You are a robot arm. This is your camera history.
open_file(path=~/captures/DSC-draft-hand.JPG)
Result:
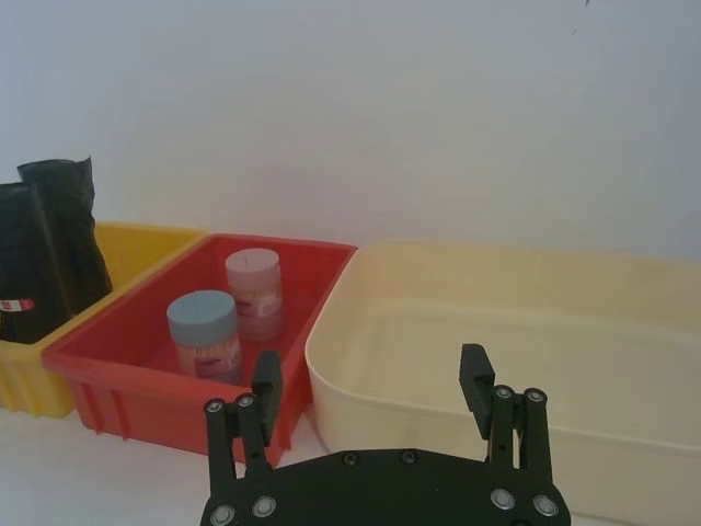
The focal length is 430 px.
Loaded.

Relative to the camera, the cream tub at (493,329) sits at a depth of 419 mm.
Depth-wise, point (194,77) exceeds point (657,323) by 76 mm.
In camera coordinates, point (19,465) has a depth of 299 mm.
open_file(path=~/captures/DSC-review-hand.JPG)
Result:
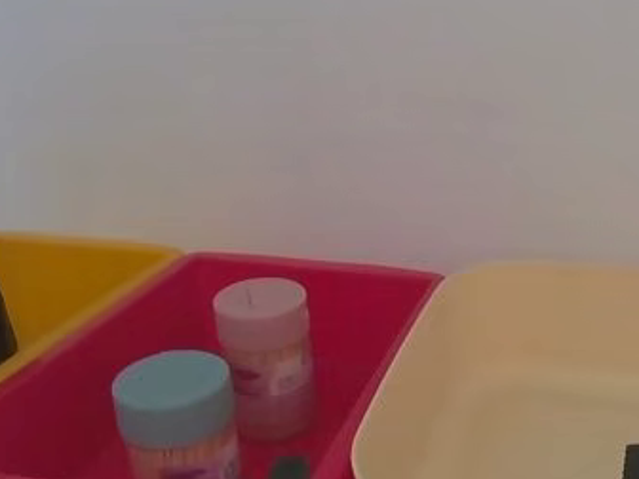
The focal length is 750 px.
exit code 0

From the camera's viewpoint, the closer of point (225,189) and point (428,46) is point (428,46).
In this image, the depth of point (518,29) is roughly 430 mm.
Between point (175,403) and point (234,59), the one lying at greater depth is point (234,59).
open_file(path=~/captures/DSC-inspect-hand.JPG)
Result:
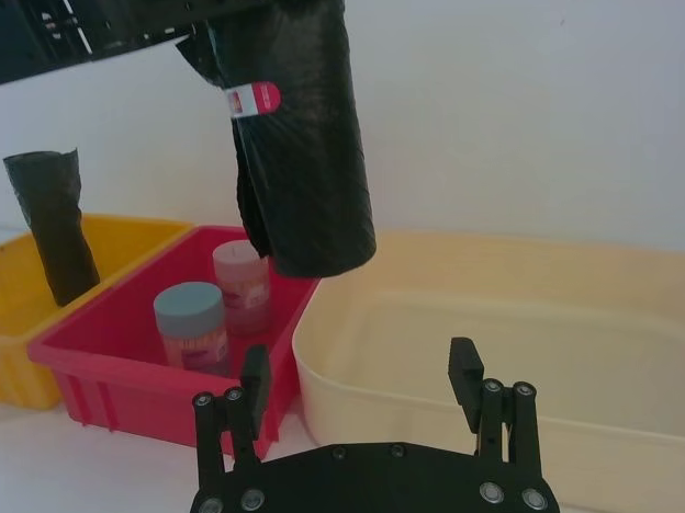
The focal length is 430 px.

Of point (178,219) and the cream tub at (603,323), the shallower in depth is the cream tub at (603,323).
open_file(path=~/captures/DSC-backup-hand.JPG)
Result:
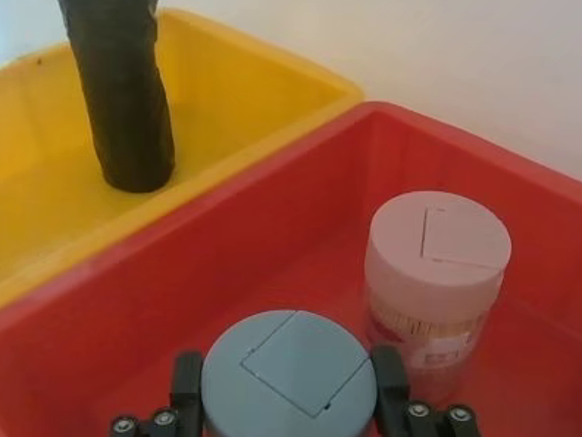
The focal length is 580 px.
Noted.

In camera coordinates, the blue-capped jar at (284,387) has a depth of 151 mm.
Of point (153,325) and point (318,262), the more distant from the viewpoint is point (318,262).
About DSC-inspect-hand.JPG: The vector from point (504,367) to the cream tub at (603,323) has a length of 123 mm.
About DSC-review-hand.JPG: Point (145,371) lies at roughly 331 mm from the camera.
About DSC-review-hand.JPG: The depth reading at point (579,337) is 424 mm.
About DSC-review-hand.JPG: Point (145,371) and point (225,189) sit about 243 mm from each other.
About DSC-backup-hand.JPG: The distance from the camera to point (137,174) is 351 mm.
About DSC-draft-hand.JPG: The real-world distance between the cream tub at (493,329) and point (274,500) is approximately 354 mm.
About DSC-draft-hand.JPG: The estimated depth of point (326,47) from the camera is 424 mm.
